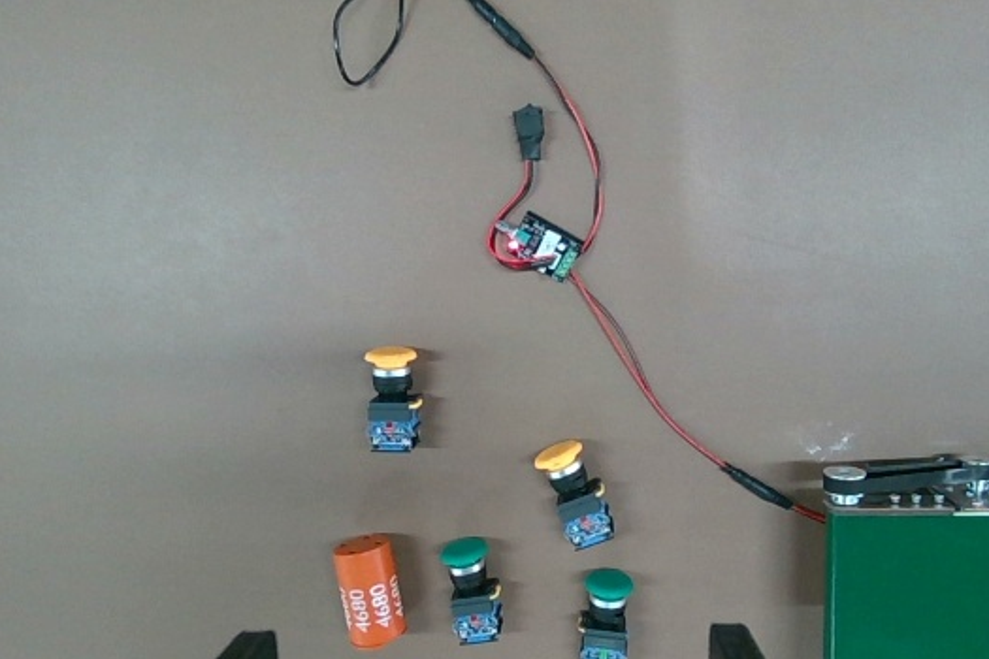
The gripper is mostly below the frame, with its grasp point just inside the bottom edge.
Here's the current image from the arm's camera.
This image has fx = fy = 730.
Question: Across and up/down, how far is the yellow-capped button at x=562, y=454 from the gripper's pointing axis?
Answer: 0.9 inches to the right, 1.4 inches down.

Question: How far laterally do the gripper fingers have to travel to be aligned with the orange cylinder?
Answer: 5.1 inches to the left.

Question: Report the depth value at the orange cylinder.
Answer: 22.3 inches.

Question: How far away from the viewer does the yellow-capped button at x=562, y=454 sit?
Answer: 21.7 inches.

